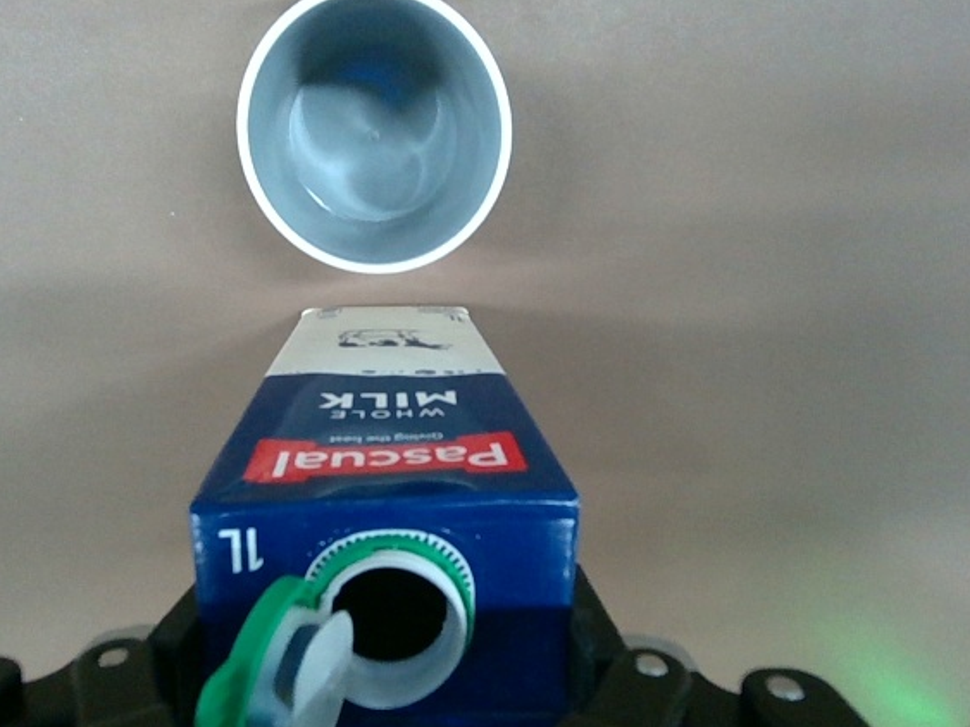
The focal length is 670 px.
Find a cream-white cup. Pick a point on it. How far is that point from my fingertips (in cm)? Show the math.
Where the fingertips would meet: at (399, 607), depth ≈ 16.4 cm
Cream-white cup: at (376, 124), depth ≈ 28.5 cm
Ahead = object depth − fingertip depth = 28.5 − 16.4 = 12.1 cm
Right of the fingertips ≈ -1.7 cm
Down from the fingertips ≈ -16.1 cm
Straight-line distance = √(ahead² + right² + down²) = √(12.1² + (-1.7)² + (-16.1)²) = 20.2 cm
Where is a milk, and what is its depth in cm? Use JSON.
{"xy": [385, 452], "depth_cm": 14.6}
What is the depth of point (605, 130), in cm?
29.7
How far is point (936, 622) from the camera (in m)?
0.40
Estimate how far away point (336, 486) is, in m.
0.13
